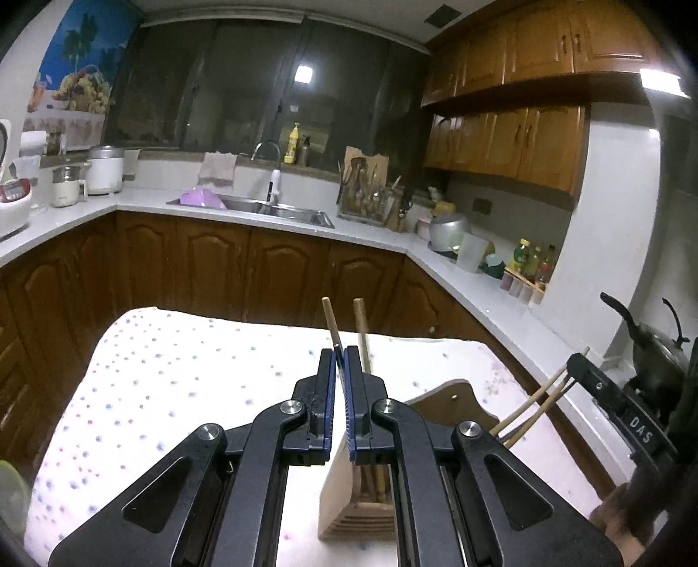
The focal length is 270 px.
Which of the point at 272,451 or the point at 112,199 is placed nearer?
the point at 272,451

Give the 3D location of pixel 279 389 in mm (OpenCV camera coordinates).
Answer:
(-81, 146, 359)

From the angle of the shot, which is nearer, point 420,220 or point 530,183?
point 530,183

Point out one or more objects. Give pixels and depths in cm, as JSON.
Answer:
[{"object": "holder", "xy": [349, 502], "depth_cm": 13.0}, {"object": "dotted tabletop", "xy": [175, 393], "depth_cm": 29.1}]

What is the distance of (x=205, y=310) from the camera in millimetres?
1208

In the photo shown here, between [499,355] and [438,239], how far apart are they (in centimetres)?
79.0

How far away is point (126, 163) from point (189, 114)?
0.540 metres

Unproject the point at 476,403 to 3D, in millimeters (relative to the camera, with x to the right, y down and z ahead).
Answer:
(114, 95, 182)

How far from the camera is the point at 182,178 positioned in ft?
4.584

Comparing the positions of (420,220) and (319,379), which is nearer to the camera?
(319,379)

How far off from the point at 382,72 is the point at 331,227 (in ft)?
4.270

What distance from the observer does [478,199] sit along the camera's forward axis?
1.483 m

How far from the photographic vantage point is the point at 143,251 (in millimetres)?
1025

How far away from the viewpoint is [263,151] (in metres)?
1.479

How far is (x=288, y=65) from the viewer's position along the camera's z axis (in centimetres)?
134.5

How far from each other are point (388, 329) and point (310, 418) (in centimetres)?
127.0

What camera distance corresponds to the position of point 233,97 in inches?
54.24

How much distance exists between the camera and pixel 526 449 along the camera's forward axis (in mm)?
303
